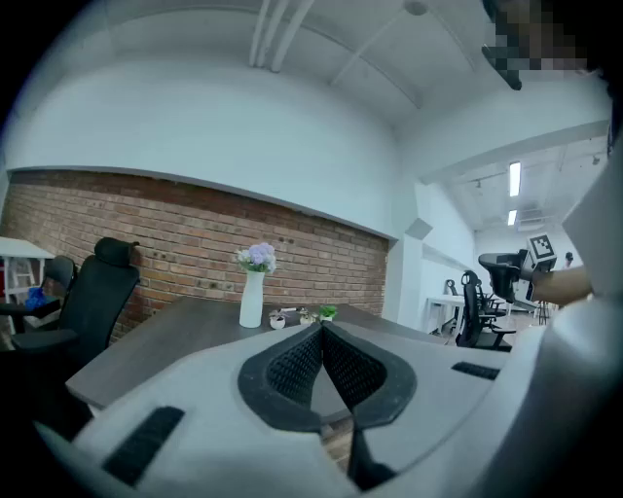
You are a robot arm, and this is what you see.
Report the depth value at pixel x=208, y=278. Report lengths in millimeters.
Close to 761 mm.
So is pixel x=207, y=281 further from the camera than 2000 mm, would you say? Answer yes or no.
No.
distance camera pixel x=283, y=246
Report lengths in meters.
Looks like 0.991 m.
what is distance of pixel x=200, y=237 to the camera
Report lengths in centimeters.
Somewhere near 75.4 cm.
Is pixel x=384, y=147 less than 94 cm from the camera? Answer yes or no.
No.
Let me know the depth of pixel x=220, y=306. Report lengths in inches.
Looks like 26.9 in.
